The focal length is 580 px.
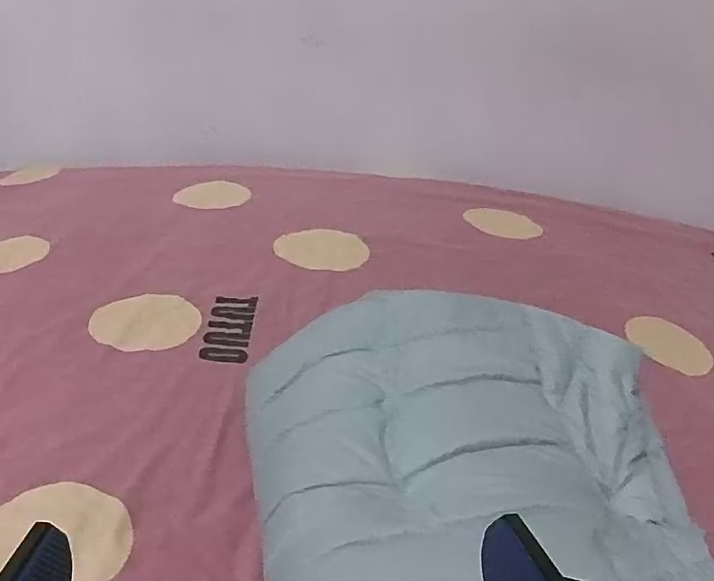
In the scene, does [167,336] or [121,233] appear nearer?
[167,336]

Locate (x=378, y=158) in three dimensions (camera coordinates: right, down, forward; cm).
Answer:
(3.6, -20.2, 88.2)

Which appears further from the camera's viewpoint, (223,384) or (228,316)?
(228,316)

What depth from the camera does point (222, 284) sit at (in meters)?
0.571

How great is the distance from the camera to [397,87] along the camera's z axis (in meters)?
0.831

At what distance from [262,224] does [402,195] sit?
0.217 meters

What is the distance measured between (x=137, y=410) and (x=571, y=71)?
74.8 cm

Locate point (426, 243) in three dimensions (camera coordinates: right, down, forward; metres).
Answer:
(0.081, -0.055, 0.683)

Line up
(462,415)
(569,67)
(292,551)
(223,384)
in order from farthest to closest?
(569,67) > (223,384) > (462,415) > (292,551)

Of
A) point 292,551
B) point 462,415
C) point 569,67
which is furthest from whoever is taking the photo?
point 569,67

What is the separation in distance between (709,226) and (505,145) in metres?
0.386

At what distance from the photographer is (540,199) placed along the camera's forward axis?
0.853 m

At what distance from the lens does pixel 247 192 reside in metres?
0.794

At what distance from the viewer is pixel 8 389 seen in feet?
1.316

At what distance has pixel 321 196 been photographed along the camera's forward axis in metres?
0.789

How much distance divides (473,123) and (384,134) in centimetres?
13.5

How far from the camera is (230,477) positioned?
13.94 inches

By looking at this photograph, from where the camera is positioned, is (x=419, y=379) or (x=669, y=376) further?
(x=669, y=376)

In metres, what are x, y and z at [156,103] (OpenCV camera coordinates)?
(-0.307, -0.307, 0.864)

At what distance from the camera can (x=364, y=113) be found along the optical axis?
852 millimetres

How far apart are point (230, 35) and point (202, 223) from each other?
32.3cm

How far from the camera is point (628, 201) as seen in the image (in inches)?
34.15

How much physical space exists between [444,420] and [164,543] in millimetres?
173
